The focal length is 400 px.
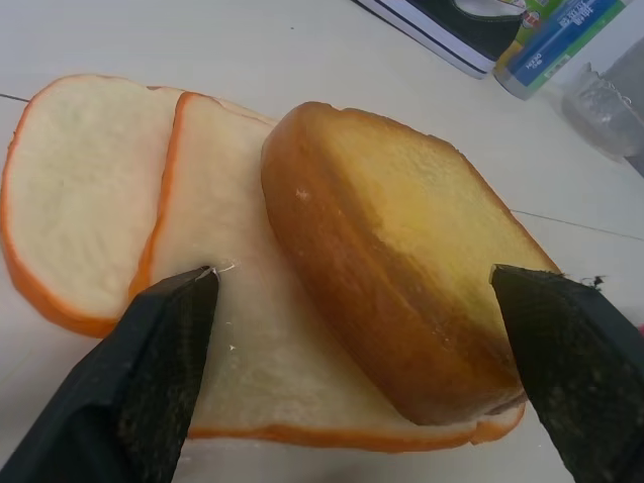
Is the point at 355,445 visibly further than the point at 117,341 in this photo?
Yes

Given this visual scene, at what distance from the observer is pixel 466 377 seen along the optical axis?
0.272 feet

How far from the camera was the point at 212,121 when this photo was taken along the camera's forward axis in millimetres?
138

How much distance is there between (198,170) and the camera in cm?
12.1

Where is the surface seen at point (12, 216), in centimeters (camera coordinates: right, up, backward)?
(-7.4, 0.6, -9.5)

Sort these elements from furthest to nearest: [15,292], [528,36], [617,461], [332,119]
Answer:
[528,36]
[332,119]
[15,292]
[617,461]

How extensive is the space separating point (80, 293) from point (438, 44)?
1.566ft

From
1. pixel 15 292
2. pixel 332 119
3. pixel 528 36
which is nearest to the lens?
pixel 15 292

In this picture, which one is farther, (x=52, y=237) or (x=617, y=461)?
(x=52, y=237)

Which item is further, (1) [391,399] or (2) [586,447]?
(1) [391,399]

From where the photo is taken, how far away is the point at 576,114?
0.583m

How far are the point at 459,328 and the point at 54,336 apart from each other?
91 mm

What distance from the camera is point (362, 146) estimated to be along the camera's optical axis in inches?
4.51

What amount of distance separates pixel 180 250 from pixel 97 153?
0.142 ft

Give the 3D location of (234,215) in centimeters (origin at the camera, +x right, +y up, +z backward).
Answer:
(-2.5, 0.7, -11.6)

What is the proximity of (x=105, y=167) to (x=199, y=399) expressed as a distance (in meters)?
0.071

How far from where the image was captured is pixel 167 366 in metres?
0.069

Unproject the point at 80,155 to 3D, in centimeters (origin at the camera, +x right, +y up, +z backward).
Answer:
(-6.9, 2.5, -11.4)

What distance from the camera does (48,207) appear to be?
0.329 ft

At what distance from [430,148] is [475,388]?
89 mm

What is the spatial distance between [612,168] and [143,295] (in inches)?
29.36

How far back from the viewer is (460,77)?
47.9cm

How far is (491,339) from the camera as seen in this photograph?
3.56 inches
